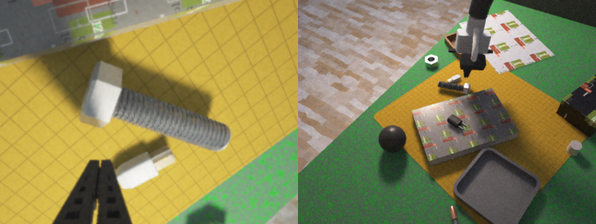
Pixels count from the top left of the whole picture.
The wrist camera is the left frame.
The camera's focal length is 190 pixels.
How far is it from the plug at 143,167 over to the bolt at 146,111?
Answer:
4.5 centimetres
Does the gap between the lens and the bolt at 146,111 exceed 20 centimetres? Answer yes or no.
Answer:
no
From the camera's point of view, is the spot at 234,104 or the plug at 143,167 farther away?
Answer:
the spot at 234,104
Pick the nearer of the spot at 62,33 and the spot at 135,64.
Answer:
the spot at 62,33
What's the range from the camera to the spot at 195,116?
Answer:
12.3 centimetres
Check whether the distance from the camera to the spot at 12,166 is below 6 centimetres. Answer yes or no.
Answer:
no
Ranking the spot at 290,7 and the spot at 112,90 by distance from the camera, which comes out farther?
Answer:
the spot at 290,7
Report the point-to-point distance between the spot at 12,166 and the spot at 195,116.
Answer:
12.5 centimetres
